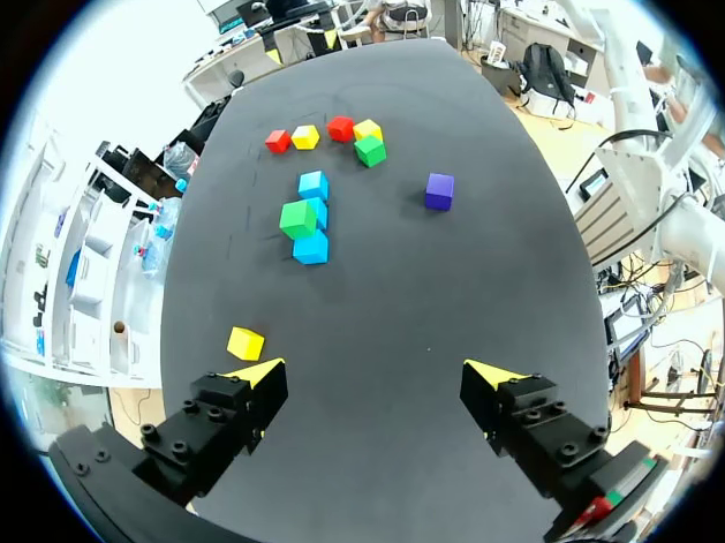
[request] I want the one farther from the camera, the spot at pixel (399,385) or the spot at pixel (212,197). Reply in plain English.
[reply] Ranking the spot at pixel (399,385) and the spot at pixel (212,197) by depth, the farther comes out as the spot at pixel (212,197).
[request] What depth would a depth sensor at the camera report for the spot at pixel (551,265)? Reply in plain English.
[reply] The camera is separated from the spot at pixel (551,265) by 22 cm.
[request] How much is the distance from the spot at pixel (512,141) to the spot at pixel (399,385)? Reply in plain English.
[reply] The vector from the spot at pixel (512,141) to the spot at pixel (399,385) has a length of 38 cm.
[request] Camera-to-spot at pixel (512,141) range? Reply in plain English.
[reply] The spot at pixel (512,141) is at a depth of 28 cm.
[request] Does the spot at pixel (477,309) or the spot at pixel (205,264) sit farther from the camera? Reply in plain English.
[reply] Between the spot at pixel (477,309) and the spot at pixel (205,264), the object deeper in the scene is the spot at pixel (205,264).
